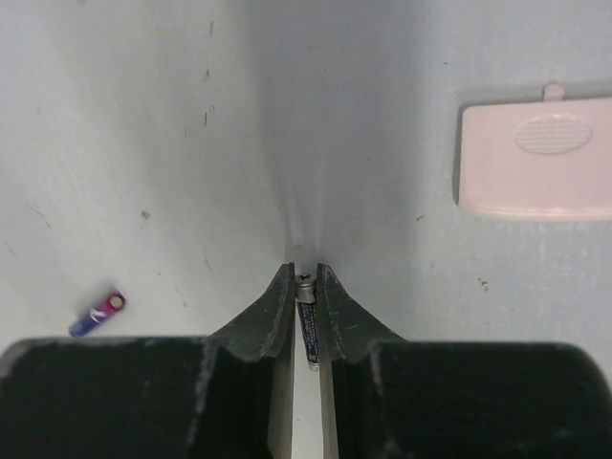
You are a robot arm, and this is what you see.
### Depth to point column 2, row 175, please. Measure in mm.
189 mm

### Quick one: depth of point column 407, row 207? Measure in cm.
13.2 cm

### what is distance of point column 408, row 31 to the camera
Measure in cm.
11.2 cm

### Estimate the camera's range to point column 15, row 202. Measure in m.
0.194 m

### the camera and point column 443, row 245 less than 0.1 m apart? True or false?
false

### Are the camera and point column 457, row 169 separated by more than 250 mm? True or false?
false

